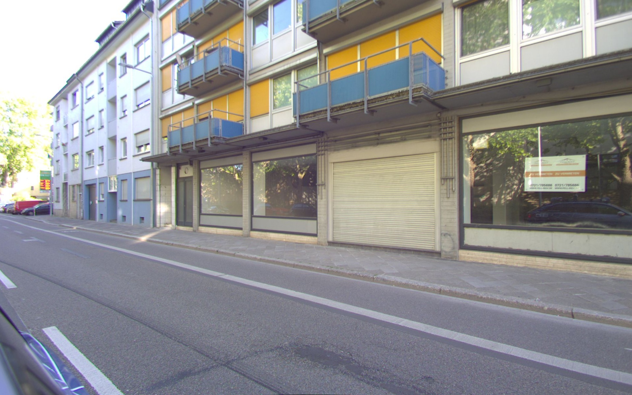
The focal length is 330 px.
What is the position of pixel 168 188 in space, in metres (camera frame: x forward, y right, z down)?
(18.83, -8.16, -0.46)

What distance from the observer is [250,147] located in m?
12.9

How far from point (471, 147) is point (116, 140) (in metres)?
25.0

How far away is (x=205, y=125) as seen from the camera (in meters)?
12.7

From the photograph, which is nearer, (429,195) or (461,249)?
(461,249)

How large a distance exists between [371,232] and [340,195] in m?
1.49

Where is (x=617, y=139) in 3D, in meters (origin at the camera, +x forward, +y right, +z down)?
(8.49, 7.93, -1.44)

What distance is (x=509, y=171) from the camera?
11.9 metres

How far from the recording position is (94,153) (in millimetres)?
26562

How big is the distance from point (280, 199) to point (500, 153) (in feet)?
39.0

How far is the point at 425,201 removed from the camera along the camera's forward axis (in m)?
8.42

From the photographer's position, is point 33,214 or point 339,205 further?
point 33,214

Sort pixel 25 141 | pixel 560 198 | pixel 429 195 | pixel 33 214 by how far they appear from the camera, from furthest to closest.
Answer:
pixel 25 141 → pixel 33 214 → pixel 560 198 → pixel 429 195

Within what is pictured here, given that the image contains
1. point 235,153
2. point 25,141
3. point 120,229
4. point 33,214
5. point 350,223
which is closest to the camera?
point 350,223

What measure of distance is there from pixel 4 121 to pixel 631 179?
103 metres

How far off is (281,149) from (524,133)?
24.4ft

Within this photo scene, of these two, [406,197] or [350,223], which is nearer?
[406,197]

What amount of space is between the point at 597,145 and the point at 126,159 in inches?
946

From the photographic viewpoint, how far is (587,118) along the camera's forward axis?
6.31m

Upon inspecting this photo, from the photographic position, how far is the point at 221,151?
47.0ft

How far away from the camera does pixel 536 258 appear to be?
6.80 metres

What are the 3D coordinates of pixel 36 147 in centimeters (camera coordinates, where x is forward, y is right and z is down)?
(7278, -6099, -1049)

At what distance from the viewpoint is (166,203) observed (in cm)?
1868
